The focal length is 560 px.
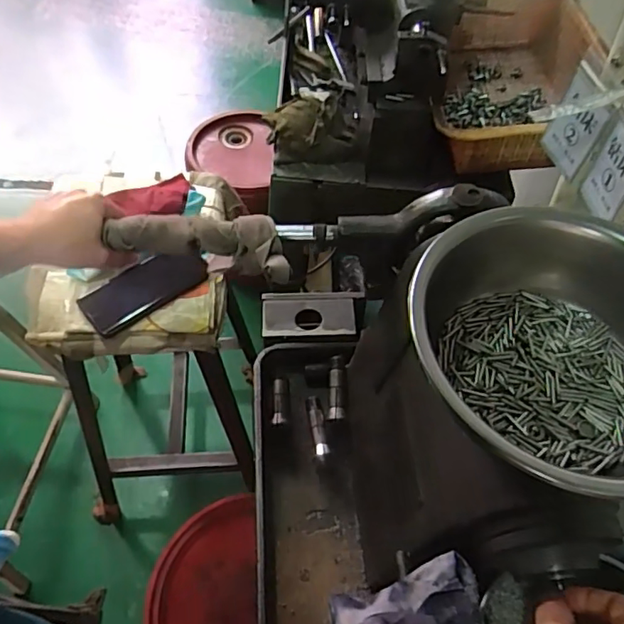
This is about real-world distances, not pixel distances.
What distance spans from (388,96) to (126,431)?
968 millimetres

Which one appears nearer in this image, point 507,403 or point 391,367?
point 507,403

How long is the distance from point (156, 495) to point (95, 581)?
19.7 cm

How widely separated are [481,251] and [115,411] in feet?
3.801

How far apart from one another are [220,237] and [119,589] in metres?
0.937

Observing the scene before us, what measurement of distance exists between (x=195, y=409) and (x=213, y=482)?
7.75 inches

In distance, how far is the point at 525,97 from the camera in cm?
93.6

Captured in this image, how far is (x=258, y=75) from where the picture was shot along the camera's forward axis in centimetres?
214.4

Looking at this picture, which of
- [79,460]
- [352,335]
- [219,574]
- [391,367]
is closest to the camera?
[391,367]

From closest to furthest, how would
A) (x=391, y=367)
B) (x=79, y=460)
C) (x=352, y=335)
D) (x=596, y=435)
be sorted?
(x=596, y=435)
(x=391, y=367)
(x=352, y=335)
(x=79, y=460)

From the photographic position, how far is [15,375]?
48.62 inches

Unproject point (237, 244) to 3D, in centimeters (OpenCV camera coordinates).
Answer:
(-6.6, -6.0, 48.9)

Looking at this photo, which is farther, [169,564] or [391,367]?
[169,564]

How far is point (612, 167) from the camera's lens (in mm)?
525

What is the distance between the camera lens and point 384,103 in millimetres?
785

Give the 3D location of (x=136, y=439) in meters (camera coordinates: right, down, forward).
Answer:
(-0.417, 0.302, 1.321)

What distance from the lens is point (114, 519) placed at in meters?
1.189

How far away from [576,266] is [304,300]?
372mm

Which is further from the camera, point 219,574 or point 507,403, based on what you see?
point 219,574

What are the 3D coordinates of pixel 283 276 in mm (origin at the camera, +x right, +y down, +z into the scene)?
(-24, -30, 471)

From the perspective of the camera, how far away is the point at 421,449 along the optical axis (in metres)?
0.432

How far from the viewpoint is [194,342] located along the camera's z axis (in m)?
0.731

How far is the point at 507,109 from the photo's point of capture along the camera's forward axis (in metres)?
0.935
